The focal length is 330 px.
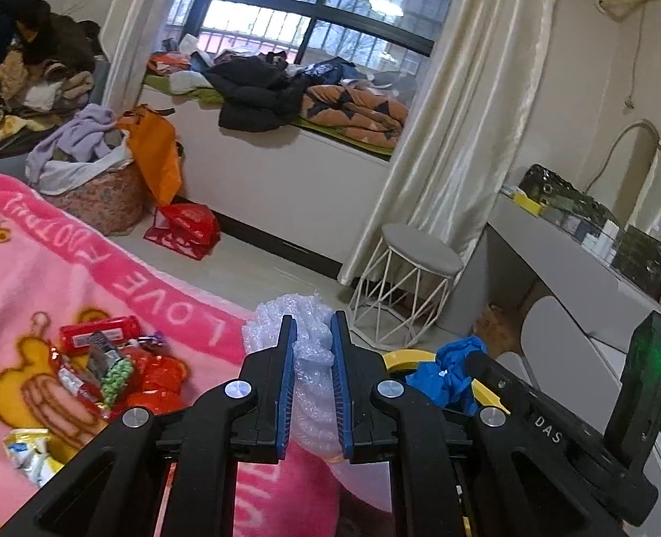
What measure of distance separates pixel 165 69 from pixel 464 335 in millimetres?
2164

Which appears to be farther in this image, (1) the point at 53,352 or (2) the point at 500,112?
(2) the point at 500,112

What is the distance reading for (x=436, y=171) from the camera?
51.40 inches

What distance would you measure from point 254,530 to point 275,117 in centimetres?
145.9

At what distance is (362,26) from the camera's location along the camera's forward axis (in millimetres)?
1738

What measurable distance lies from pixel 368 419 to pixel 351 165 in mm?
1461

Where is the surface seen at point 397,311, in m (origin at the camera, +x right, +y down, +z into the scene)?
(0.325, 0.209, 1.574)

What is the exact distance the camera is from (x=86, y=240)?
0.373m

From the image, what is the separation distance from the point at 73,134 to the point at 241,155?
81.7 centimetres

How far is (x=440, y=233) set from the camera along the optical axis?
1402mm

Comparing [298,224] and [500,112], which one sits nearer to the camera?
[500,112]

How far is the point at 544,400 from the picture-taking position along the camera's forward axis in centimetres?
14.4

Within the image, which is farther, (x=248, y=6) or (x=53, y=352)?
(x=248, y=6)

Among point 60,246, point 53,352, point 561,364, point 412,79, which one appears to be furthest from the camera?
point 412,79

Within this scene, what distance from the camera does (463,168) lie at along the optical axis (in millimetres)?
1263

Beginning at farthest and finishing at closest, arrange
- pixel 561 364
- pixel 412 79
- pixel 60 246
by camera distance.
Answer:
1. pixel 412 79
2. pixel 561 364
3. pixel 60 246

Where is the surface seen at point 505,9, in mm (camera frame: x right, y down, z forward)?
(777, -1071, 934)

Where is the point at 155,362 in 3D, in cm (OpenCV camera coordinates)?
(-15.4, 8.6, 25.8)

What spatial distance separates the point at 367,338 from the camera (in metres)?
1.337

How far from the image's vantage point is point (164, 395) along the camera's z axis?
239mm

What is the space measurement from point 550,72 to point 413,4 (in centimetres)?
112.5

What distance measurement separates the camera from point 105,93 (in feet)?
4.078

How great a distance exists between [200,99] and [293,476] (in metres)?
1.669
